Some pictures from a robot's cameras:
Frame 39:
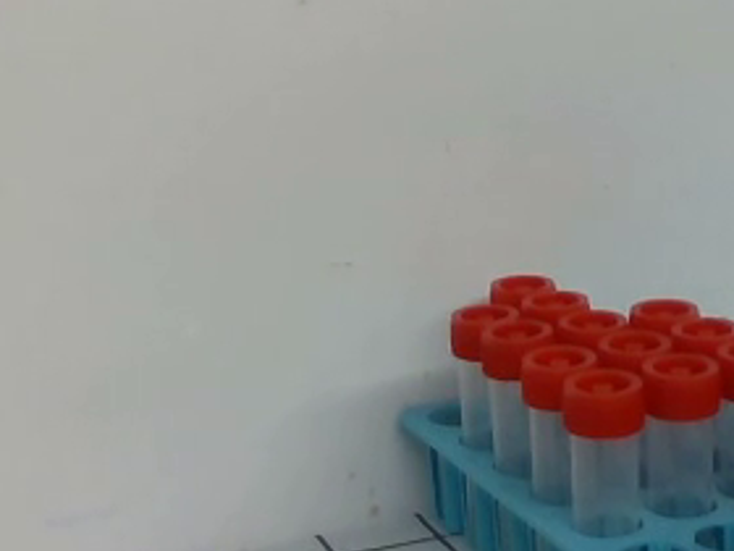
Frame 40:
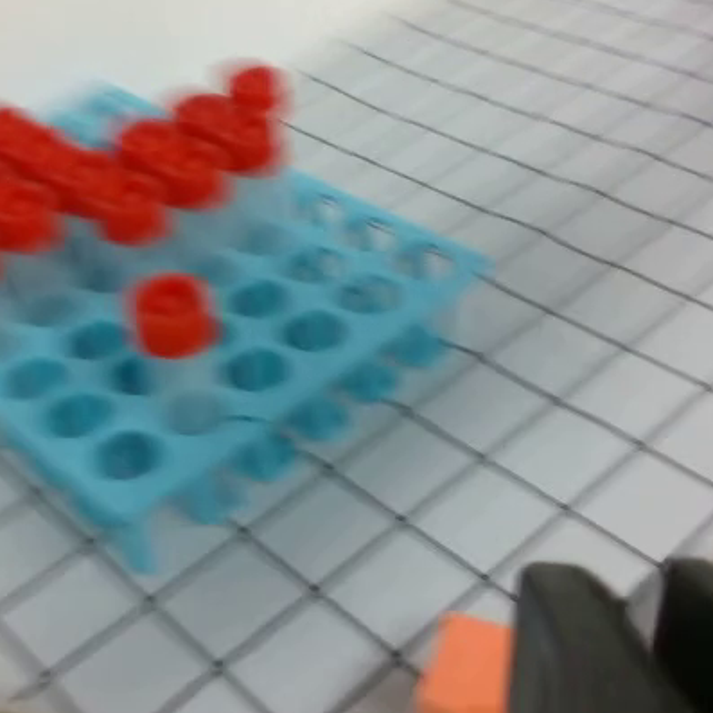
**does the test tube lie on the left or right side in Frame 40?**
Left.

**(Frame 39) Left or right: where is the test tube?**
Right.

